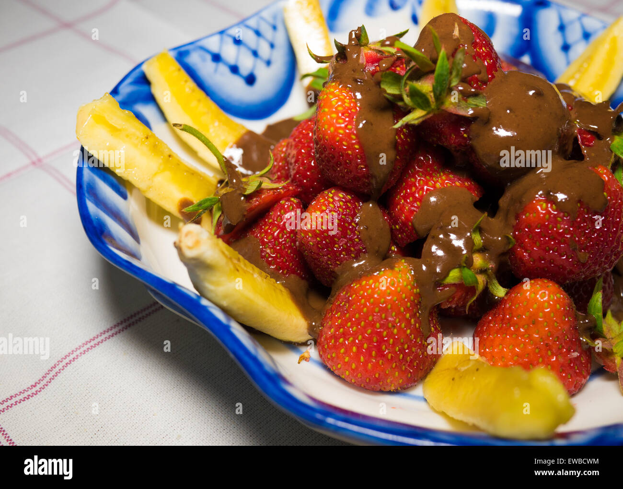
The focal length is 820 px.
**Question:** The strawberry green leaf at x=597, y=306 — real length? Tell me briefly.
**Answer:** close to 17 mm

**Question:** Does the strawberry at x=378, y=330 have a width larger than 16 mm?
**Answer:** yes

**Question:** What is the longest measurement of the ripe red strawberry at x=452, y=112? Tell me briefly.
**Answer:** 42 mm.

